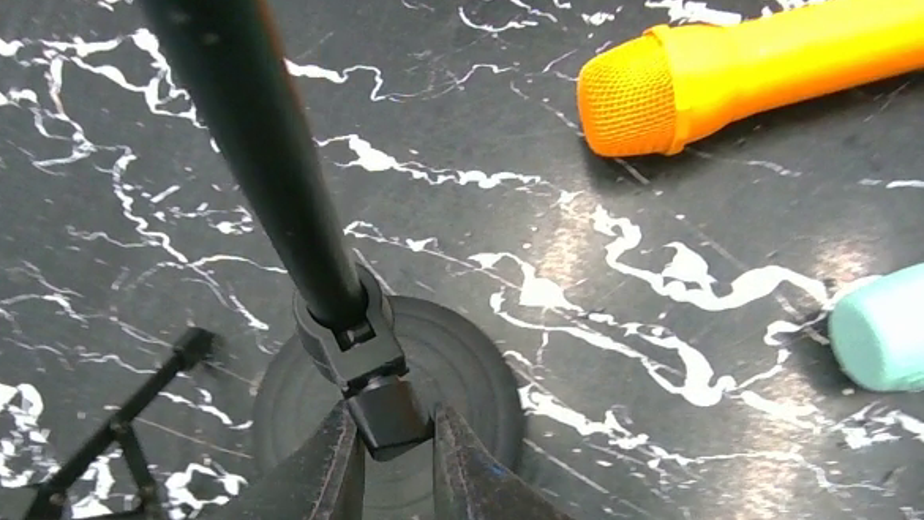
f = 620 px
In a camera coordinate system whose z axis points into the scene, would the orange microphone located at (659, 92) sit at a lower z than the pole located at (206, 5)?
No
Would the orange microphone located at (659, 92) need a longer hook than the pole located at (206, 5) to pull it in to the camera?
Yes
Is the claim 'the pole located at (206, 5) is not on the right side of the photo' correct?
Yes
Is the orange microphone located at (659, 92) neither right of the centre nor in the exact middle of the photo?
No
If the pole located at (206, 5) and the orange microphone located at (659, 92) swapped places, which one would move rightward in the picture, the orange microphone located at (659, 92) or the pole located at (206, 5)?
The pole
